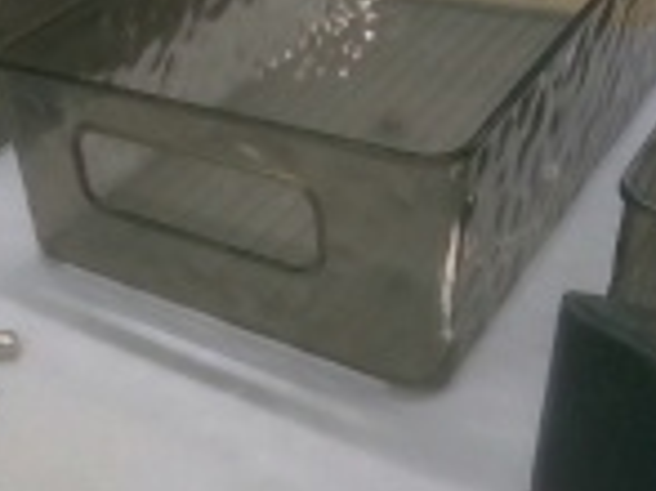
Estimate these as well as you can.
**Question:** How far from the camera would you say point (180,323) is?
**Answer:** 0.305m.

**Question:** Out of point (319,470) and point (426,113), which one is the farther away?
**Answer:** Point (426,113).

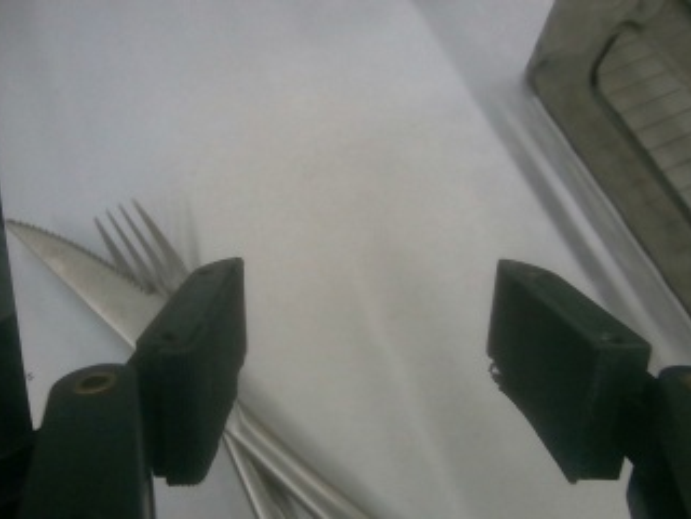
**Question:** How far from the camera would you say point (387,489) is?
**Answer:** 0.164m.

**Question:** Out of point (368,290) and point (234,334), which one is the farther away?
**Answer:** Point (368,290).

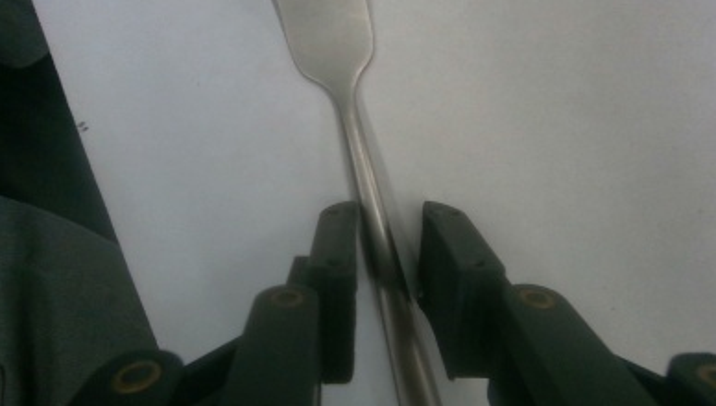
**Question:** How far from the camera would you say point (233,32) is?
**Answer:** 0.114m.

